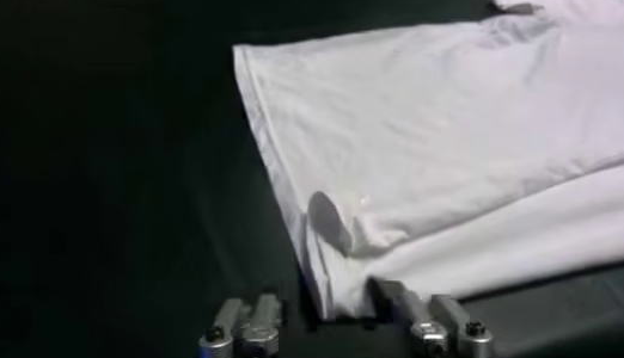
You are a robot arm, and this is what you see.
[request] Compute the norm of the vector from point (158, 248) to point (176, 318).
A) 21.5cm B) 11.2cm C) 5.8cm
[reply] C)
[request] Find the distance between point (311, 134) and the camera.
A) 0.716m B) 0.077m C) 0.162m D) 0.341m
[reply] D)
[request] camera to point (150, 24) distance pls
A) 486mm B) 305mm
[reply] A)
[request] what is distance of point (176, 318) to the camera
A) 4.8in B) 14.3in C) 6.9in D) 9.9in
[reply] D)
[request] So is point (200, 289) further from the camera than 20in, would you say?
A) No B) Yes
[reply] A)
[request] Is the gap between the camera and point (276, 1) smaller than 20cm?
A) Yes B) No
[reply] B)
